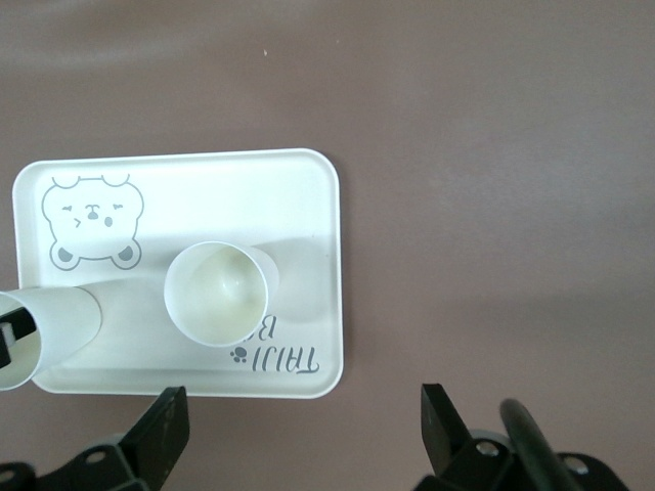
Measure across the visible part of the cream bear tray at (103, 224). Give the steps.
Actual size ~ 31.1 cm
Edge pixels: (20, 282), (340, 272)
Size in pixels = sqrt((340 - 20)**2 + (282 - 272)**2) = 320 px
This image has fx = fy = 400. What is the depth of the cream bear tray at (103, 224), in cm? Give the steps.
Distance = focal length * actual size / size in pixels = 400 * 31.1 / 320 = 38.9 cm
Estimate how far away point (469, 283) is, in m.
0.346
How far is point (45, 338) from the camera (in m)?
0.304
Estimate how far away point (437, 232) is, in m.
0.346
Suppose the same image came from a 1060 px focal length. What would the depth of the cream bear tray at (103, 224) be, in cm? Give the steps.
Distance = focal length * actual size / size in pixels = 1060 * 31.1 / 320 = 103.0 cm
